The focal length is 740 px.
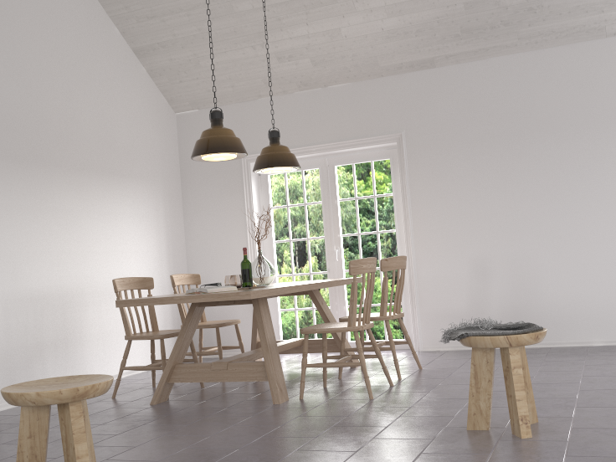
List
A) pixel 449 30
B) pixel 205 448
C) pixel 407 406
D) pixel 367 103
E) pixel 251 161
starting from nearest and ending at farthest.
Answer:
pixel 205 448 < pixel 407 406 < pixel 449 30 < pixel 367 103 < pixel 251 161

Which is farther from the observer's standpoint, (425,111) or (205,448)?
(425,111)

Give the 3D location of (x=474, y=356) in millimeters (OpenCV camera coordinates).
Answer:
(823, 621, 3650)

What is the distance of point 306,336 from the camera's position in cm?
494

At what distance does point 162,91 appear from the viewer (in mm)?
7783

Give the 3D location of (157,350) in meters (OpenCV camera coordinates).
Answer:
(-1.48, 1.18, 7.30)

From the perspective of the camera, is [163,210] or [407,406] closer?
[407,406]

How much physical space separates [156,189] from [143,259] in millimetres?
775

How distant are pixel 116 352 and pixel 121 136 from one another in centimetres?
204

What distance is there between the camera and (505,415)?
3.92m

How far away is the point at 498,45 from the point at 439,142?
1.00 metres

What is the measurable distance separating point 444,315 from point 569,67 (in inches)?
97.2

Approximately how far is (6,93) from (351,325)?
3237mm

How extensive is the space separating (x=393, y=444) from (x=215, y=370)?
1930 millimetres

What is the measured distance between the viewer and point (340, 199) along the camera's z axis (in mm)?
7521

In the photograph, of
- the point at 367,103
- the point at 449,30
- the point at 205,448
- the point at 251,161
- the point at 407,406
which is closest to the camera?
the point at 205,448

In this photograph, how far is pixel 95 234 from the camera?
6.58m

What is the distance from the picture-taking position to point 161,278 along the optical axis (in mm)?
7486

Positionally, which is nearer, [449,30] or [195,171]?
[449,30]

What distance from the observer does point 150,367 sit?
215 inches

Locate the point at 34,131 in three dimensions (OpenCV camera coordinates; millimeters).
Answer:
(-2204, -799, 5996)

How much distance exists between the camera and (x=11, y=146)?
226 inches

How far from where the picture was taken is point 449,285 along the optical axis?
6888 millimetres
